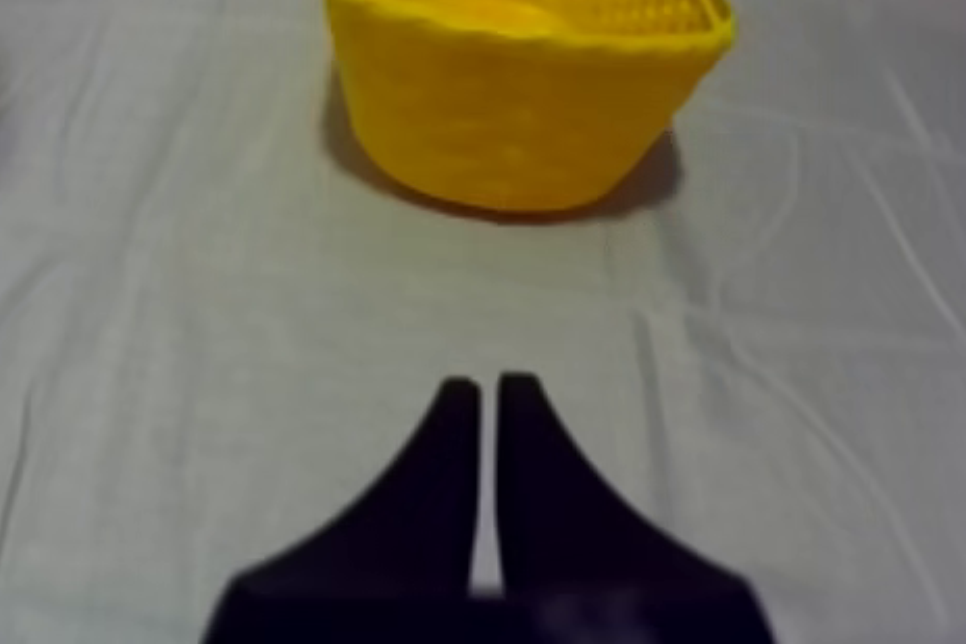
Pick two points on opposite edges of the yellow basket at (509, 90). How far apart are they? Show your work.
True size ≈ 16.3 cm
Opposite edges: (334, 35), (731, 35)
Size in the image = 731 − 334 = 397 px
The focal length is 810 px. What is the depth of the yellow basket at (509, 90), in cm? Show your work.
Distance = focal length × true size / size in the image = 810 × 16.3 / 397 = 33.3 cm
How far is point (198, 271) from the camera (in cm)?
31.8
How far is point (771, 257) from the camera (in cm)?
39.7
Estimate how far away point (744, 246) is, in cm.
39.8
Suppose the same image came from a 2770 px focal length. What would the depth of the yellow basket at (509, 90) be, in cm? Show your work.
Distance = focal length × true size / size in the image = 2770 × 16.3 / 397 = 113.7 cm
